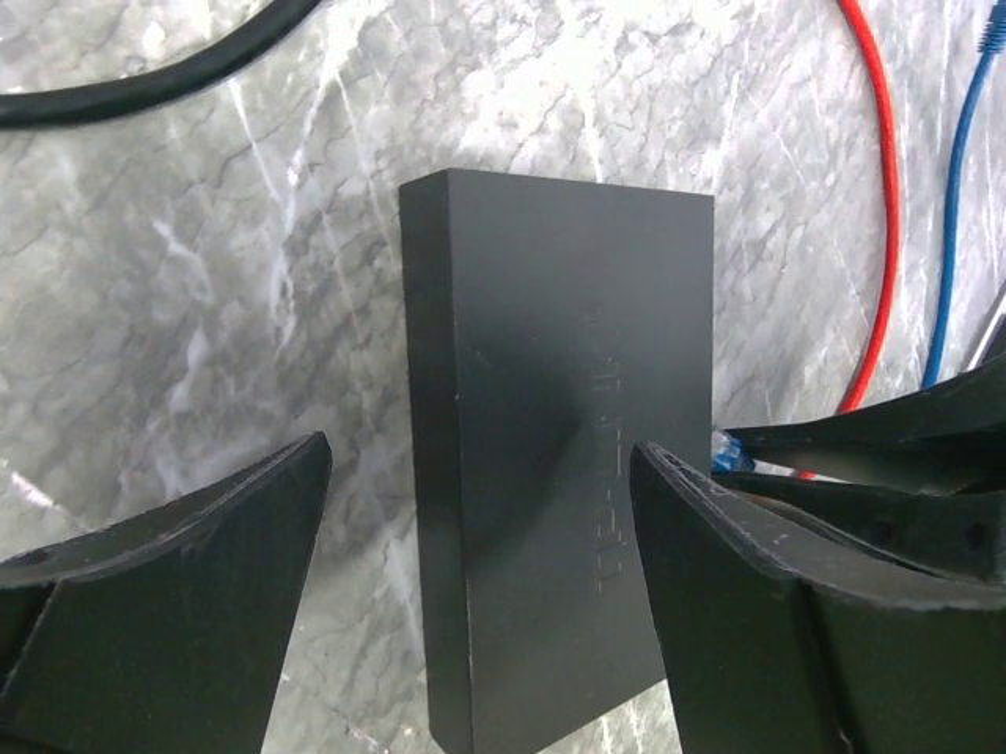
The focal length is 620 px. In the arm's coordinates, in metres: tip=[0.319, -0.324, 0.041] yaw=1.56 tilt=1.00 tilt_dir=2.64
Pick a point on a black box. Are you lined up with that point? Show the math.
Black box: pixel (560, 294)
Where the gripper would land if lowered vertically: (471, 452)
Offset right in the image ≈ 0.026 m
Offset up in the image ≈ 0.039 m
Image right, in the arm's axes = (cos(yaw), sin(yaw)) = (cos(1.56), sin(1.56)) = (0.011, 1.000)
Image up, in the arm's axes = (-sin(yaw), cos(yaw)) = (-1.000, 0.011)
Move = offset right × image right + offset up × image up = 0.026 × (0.011, 1.000) + 0.039 × (-1.000, 0.011) = (-0.039, 0.026) m
Target = tip + move = (0.319, -0.324) + (-0.039, 0.026) = (0.280, -0.298) m
Distance to move = √((-0.039)² + 0.026²) = 0.047 m
Lined up (within 0.02 m)? 0.047 ≥ 0.02, so no
